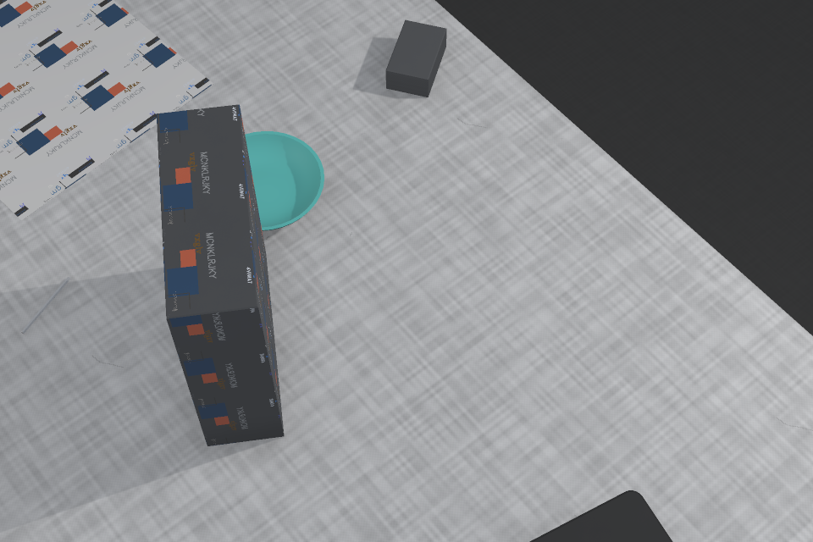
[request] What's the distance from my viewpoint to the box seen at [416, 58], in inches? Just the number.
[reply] 44.9
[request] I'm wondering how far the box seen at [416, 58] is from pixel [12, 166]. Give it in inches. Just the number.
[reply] 14.2
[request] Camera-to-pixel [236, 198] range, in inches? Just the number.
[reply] 33.7
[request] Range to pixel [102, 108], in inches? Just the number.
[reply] 45.1
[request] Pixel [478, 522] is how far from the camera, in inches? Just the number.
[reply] 36.9
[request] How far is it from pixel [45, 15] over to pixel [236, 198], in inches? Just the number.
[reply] 17.9
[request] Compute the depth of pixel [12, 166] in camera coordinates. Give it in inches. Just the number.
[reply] 43.8
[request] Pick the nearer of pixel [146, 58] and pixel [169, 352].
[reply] pixel [169, 352]
